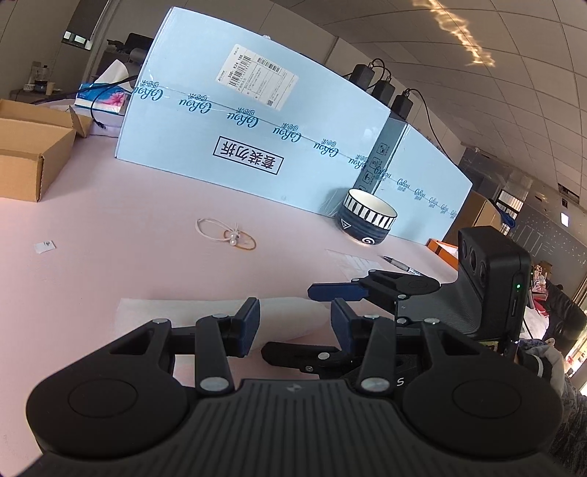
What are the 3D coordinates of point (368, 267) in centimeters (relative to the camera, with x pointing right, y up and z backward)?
(12.3, -4.7, -44.1)

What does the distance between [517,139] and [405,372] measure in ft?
17.411

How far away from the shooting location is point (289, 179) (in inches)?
21.04

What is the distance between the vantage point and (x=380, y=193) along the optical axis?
64.2cm

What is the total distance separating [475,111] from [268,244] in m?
5.015

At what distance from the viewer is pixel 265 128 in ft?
1.523

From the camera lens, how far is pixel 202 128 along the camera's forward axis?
424mm

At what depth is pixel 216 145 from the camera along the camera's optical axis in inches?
17.69

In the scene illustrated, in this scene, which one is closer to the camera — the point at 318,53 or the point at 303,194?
the point at 303,194

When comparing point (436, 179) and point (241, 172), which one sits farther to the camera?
point (436, 179)

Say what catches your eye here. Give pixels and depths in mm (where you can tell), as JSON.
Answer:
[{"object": "striped bowl", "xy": [367, 220], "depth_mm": 506}, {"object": "pen", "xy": [404, 266]}, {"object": "bag", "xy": [290, 316]}]

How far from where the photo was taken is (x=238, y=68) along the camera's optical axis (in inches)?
15.32

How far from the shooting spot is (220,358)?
73 millimetres

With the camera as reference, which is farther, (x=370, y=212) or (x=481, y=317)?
(x=370, y=212)

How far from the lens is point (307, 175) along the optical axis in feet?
1.783

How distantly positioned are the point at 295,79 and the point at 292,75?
0.011m

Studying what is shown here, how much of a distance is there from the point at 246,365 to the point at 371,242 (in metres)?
0.407

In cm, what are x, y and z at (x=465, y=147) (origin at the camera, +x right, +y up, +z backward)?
(431.5, 230.4, -567.8)
